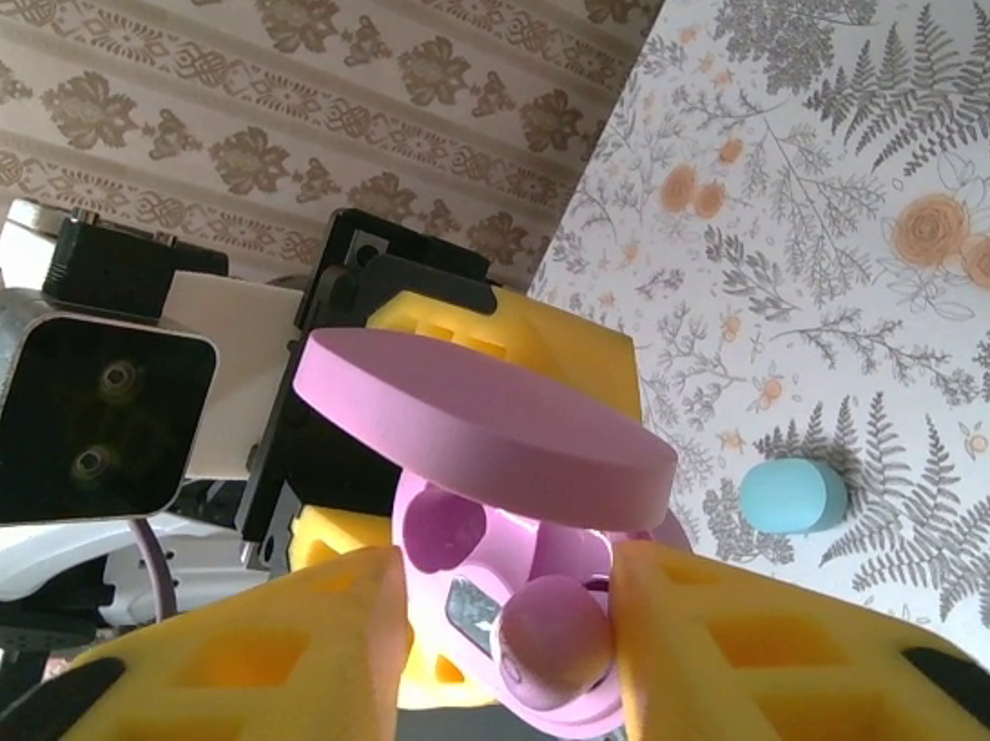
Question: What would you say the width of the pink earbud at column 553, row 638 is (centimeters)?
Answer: 1.5 cm

